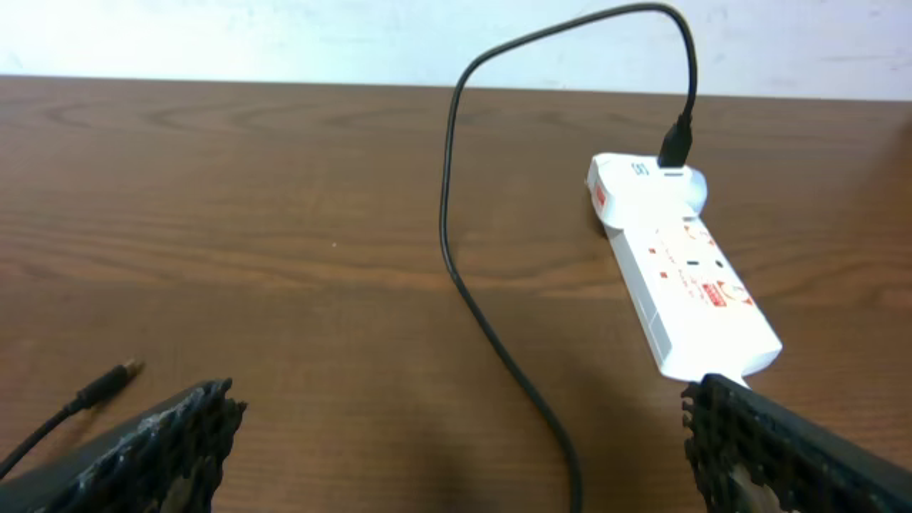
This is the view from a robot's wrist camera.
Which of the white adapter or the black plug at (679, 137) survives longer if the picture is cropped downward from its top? the white adapter
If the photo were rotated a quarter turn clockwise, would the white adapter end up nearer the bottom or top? bottom
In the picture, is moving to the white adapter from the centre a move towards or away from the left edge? away from
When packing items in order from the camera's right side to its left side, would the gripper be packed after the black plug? yes
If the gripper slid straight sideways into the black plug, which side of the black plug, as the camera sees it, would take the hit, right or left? left
